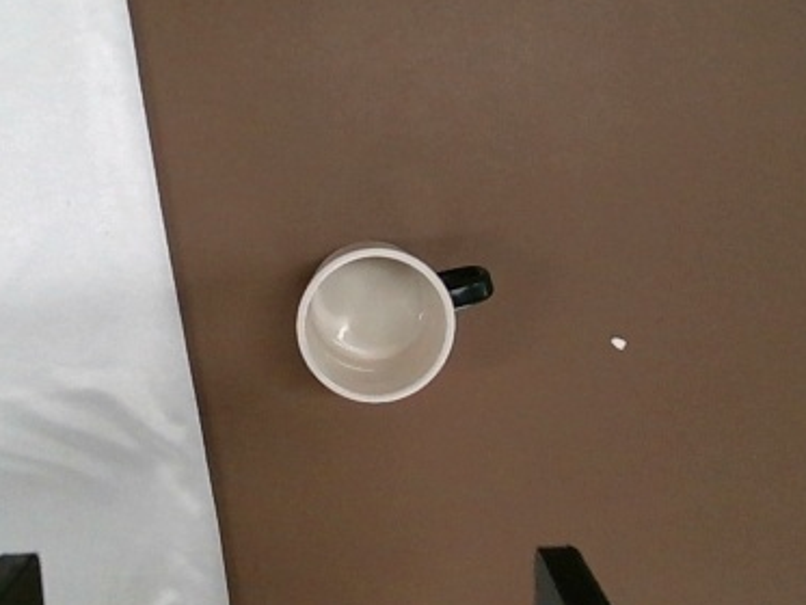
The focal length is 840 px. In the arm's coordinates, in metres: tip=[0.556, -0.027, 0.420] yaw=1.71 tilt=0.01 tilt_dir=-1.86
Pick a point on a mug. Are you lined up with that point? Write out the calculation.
Mug: at (377, 320)
Going straight down, the gripper lands at: (330, 278)
Gap right in the picture ≈ 0.031 m
Gap up in the picture ≈ -0.030 m
Picture right, in the arm's axes = (cos(yaw), sin(yaw)) = (cos(1.71), sin(1.71)) = (-0.139, 0.990)
Picture up, in the arm's axes = (-sin(yaw), cos(yaw)) = (-0.990, -0.139)
Move = gap right × picture right + gap up × picture up = 0.031 × (-0.139, 0.990) + (-0.030) × (-0.990, -0.139) = (0.025, 0.035) m
Goal = tip + move = (0.556, -0.027) + (0.025, 0.035) = (0.581, 0.008) m
Distance to move = √(0.025² + 0.035²) = 0.043 m
Lined up (within 0.02 m)? 0.043 ≥ 0.02, so no
